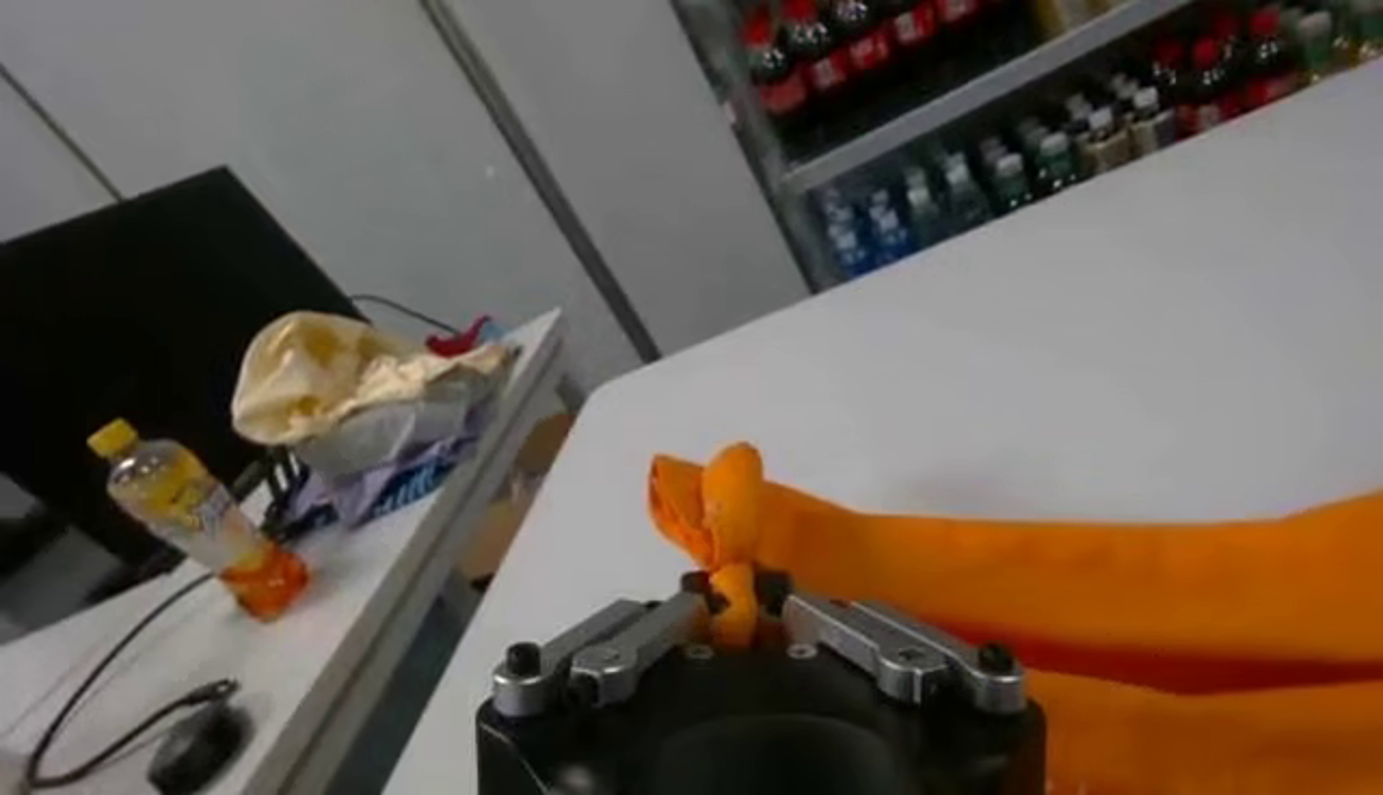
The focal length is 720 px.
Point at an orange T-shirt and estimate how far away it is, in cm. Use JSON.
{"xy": [1038, 595], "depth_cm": 26.2}
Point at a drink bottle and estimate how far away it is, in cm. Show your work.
Location: (197, 519)
Edges: (171, 544), (222, 483)
Span in pixels = √((222 − 171)² + (544 − 483)²) = 80 px
Physical span ≈ 7.0 cm
Depth = focal length × physical span ÷ span in pixels = 720 × 7.0 ÷ 80 = 63.0 cm
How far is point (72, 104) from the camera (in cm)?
198.0
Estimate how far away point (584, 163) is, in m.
1.895
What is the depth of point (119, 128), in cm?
200.4
